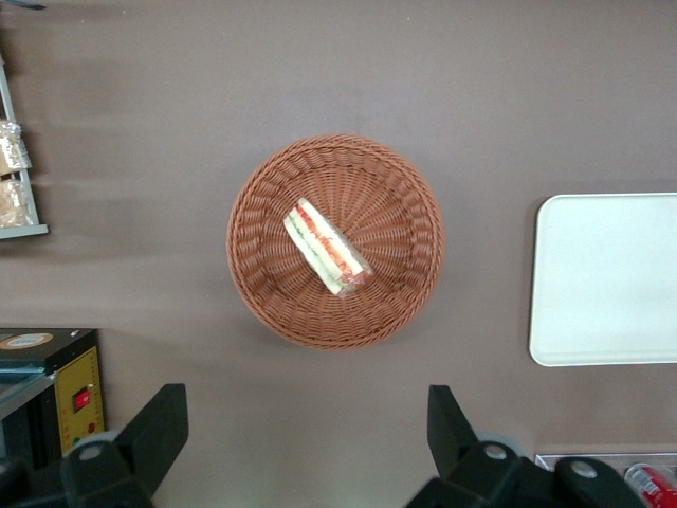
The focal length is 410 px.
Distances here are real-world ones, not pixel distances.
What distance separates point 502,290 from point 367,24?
16.92 inches

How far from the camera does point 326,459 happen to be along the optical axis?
2.187 ft

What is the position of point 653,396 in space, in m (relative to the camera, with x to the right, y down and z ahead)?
(0.503, 0.221, 0.659)

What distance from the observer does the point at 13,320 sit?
618mm

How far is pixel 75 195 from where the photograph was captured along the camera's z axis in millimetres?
589

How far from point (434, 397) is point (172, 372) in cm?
59.4

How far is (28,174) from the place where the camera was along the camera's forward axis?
58.1cm

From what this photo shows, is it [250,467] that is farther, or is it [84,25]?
[250,467]

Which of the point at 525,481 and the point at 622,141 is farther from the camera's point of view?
the point at 622,141

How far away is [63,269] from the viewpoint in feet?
1.99

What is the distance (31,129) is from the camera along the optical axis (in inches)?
22.57

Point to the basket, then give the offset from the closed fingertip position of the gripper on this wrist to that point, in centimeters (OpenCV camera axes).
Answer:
(266, 278), offset (-9.7, -2.4, 43.2)

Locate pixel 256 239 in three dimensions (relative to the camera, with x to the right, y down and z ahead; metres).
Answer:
(-0.121, -0.028, 0.584)

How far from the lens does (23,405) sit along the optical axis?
490mm

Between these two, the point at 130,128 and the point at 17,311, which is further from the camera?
the point at 17,311

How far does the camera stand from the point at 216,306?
62.0 cm

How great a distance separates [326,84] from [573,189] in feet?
1.28

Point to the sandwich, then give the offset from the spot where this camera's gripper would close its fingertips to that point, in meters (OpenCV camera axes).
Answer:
(327, 250), offset (-0.005, -0.064, 0.339)

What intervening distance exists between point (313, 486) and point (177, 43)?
703 mm
